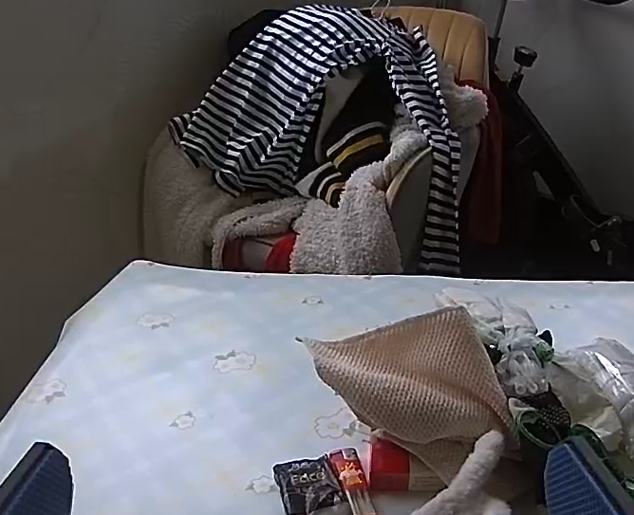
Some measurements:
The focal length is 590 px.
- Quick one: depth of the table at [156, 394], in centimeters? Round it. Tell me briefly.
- The table at [156, 394] is at a depth of 56 cm.
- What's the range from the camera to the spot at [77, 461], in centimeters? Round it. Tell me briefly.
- The spot at [77, 461] lies at roughly 47 cm from the camera.
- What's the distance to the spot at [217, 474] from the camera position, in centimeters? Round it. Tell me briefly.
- In camera coordinates, the spot at [217, 474] has a depth of 46 cm.
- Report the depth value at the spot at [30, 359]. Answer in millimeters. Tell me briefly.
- The spot at [30, 359] has a depth from the camera of 1190 mm.
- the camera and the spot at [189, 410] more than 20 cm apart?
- yes
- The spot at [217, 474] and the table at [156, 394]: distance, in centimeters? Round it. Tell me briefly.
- The spot at [217, 474] and the table at [156, 394] are 13 cm apart.
